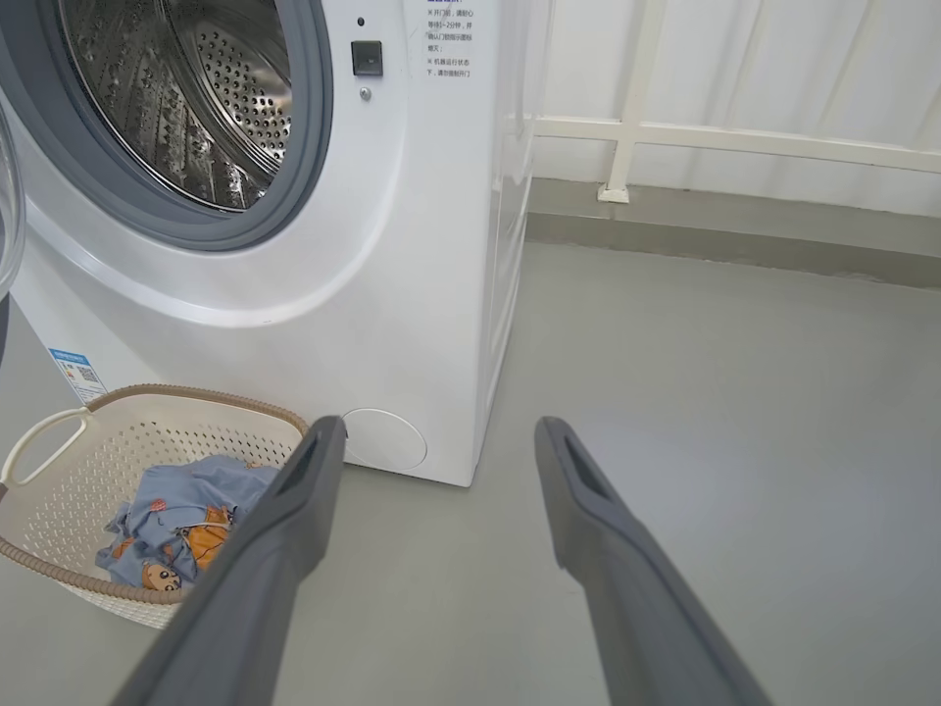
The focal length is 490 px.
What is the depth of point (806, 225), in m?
0.947
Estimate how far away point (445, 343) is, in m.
0.424
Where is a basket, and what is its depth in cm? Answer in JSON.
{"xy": [90, 461], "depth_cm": 51.3}
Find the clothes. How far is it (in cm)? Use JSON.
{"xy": [183, 529], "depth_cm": 42.6}
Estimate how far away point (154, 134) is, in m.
0.494
